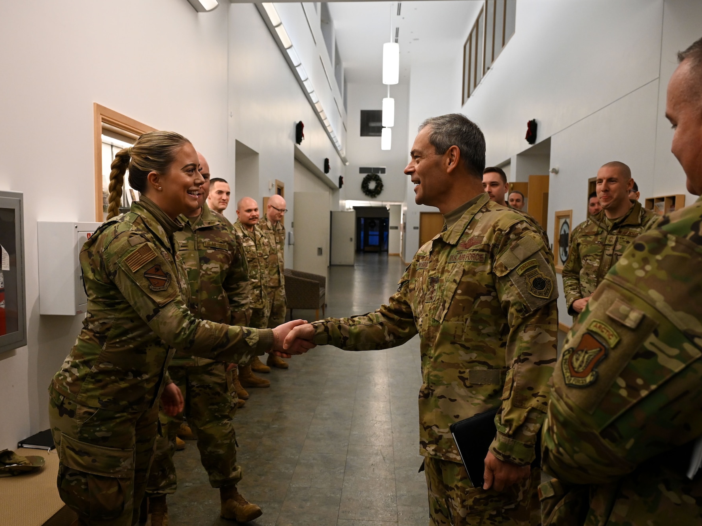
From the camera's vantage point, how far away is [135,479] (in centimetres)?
181

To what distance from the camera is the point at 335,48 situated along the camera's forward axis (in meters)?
17.5

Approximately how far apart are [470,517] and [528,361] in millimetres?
503

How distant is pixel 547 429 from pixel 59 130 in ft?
9.69

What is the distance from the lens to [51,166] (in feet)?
9.03

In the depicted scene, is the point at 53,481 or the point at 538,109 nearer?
the point at 53,481

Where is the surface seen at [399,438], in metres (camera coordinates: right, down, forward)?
(0.36, 1.30, 3.65)

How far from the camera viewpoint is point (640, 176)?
4.86m

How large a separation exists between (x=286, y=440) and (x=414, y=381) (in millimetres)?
1849

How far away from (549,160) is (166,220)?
27.8ft

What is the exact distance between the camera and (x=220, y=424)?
2.54 meters

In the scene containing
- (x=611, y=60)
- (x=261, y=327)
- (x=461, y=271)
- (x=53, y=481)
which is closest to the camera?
(x=461, y=271)

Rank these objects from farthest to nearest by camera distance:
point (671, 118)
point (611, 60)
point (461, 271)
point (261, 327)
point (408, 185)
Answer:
point (408, 185) > point (611, 60) > point (261, 327) > point (461, 271) > point (671, 118)

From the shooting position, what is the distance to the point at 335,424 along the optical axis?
12.8ft

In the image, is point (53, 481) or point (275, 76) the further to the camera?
point (275, 76)

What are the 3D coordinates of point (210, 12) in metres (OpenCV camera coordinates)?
(-1.46, -2.61, 5.16)

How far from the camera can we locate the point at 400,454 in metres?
3.37

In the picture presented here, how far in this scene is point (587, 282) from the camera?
3.69 metres

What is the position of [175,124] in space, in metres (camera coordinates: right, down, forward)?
(-1.58, -1.25, 4.45)

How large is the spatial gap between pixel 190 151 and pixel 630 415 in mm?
1611

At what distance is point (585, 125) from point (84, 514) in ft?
22.0

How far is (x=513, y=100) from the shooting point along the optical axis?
10.1 m

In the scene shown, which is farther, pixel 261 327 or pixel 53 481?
pixel 261 327
